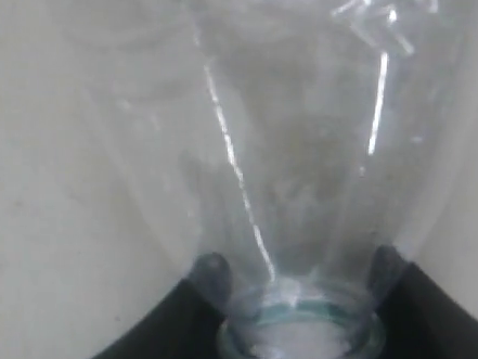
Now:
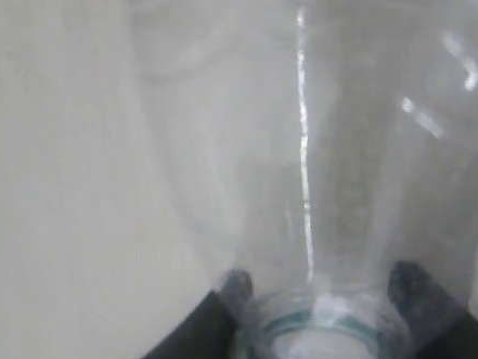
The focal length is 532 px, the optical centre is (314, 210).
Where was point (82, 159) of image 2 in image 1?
out of view
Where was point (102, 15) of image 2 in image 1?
out of view
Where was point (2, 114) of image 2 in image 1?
out of view
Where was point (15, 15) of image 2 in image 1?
out of view
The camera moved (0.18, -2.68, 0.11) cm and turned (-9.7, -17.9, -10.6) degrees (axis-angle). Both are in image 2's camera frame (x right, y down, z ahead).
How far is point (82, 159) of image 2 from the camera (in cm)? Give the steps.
Same point in image 1: out of view, so can't triangulate
Estimated depth ~ 16.1 cm
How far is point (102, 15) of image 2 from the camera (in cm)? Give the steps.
Same point in image 1: out of view, so can't triangulate
Estimated depth ~ 13.9 cm
